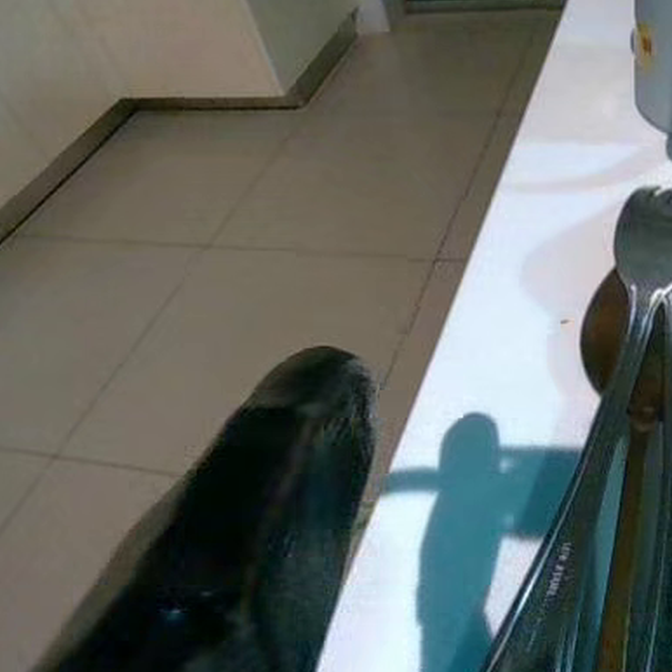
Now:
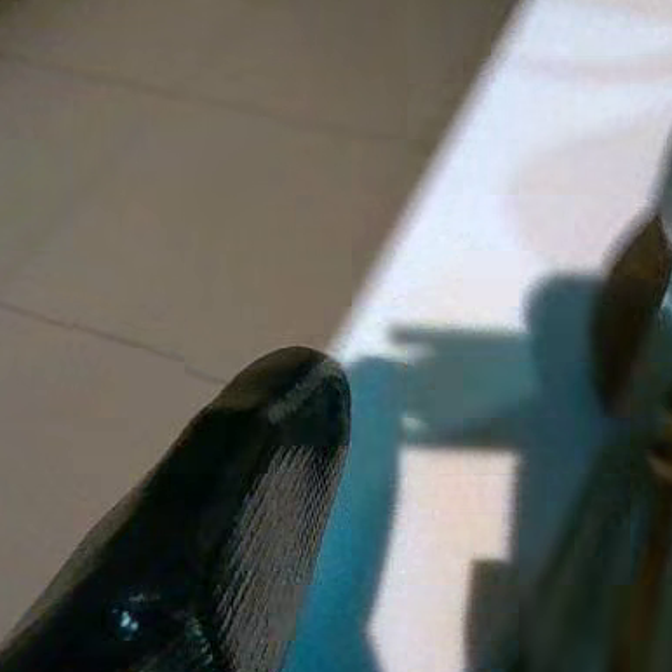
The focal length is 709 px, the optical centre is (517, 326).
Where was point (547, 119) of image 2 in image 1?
[537, 220]
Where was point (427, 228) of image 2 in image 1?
[465, 302]
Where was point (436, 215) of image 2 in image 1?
[470, 292]
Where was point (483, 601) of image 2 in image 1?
[532, 514]
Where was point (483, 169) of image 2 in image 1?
[497, 259]
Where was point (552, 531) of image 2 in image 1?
[571, 470]
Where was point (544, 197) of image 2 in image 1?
[541, 271]
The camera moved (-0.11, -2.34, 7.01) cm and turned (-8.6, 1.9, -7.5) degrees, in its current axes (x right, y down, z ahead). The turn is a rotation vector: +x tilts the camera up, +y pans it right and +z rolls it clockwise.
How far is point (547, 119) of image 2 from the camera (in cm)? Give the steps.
Same point in image 1: (537, 220)
Lens distortion: small
Without the rotation = (537, 220) rotated by (8.6, -1.9, 7.5) degrees = (535, 110)
Shift in x = 535 − 547 = -12 px
Pixels from centre = 535 − 517 = 18 px
Depth = (focal length × move right − pixels from centre × move ahead) / shift = (709 × (-0.11) − 18 × 7.01) / (-12) = (-77.99 − 126.18) / (-12) = -204.17 / (-12) = 17.0 cm
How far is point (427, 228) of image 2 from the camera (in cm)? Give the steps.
Same point in image 1: (465, 302)
Lens distortion: small
Without the rotation = (465, 302) rotated by (8.6, -1.9, 7.5) degrees = (451, 186)
Shift in y = 186 − 228 = -42 px
Pixels from centre = 186 − 326 = -140 px
Depth = (focal length × move down − pixels from centre × move ahead) / shift = (709 × (-2.34) − (-140) × 7.01) / (-42) = (-1659.06 − (-981.4)) / (-42) = -677.66 / (-42) = 16.1 cm
